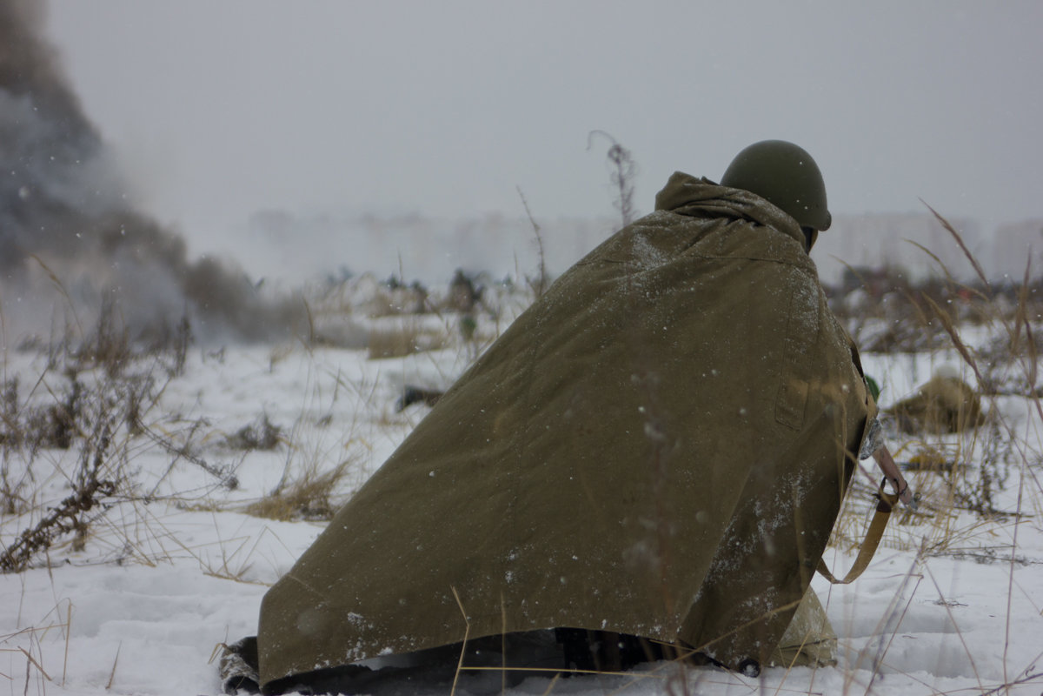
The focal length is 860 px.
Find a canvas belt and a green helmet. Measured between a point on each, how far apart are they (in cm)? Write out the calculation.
Canvas belt: pixel (869, 539), depth ≈ 188.9 cm
Green helmet: pixel (782, 181), depth ≈ 217.8 cm
Offset across the image ≈ 85.0 cm
Depth offset = 217.8 - 188.9 = 28.9 cm
Straight-line distance = sqrt(offset across the image^2 + depth offset^2) = sqrt(85.0^2 + 28.9^2) = 89.8 cm
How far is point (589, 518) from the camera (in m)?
1.722
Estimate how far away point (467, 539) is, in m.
1.749
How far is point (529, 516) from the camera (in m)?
1.738
